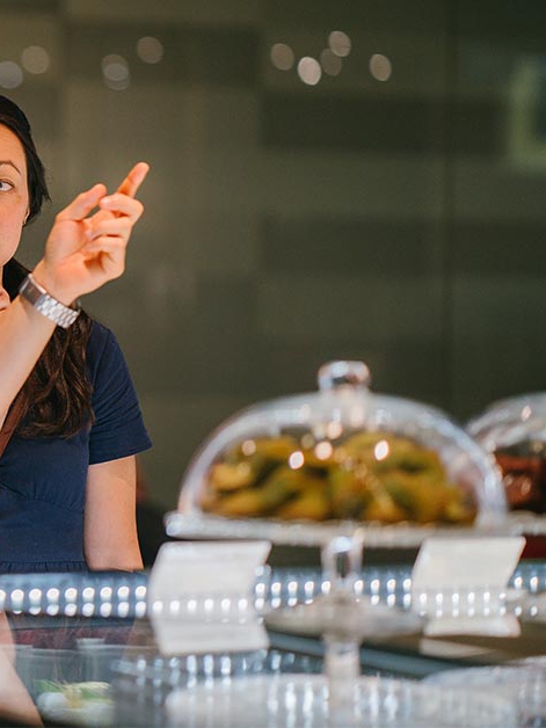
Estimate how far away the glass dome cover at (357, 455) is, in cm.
238.3
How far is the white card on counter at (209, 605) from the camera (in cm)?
266.0
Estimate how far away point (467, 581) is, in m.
2.804
